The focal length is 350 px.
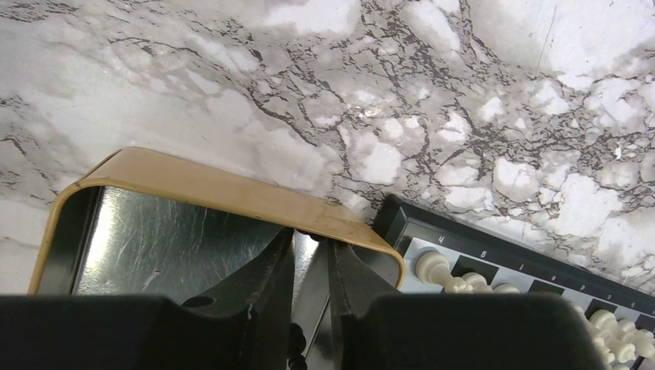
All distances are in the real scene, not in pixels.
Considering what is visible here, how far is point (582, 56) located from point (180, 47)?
20.8 centimetres

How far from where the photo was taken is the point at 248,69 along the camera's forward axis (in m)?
0.142

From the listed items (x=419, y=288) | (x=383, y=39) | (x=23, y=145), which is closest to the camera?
(x=23, y=145)

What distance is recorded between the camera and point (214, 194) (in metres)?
0.120

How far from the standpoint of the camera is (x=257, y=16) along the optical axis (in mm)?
138

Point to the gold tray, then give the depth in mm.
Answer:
(225, 187), 130 mm

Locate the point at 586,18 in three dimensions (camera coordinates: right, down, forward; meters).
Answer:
(0.140, -0.090, 0.188)

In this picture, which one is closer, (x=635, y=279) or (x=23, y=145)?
(x=23, y=145)

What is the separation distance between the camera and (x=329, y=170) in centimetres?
16.5

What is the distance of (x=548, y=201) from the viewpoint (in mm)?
217

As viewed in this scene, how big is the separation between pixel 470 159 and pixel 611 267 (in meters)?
0.168

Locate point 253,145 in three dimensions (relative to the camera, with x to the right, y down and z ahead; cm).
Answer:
(-3.2, -1.7, 15.1)

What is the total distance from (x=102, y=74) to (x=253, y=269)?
94 mm

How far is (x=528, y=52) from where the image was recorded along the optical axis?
0.182 meters

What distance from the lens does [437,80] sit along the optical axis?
170 mm

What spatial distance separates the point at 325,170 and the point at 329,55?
0.051 metres

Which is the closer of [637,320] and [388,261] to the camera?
[388,261]

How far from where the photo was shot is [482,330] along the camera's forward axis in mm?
32
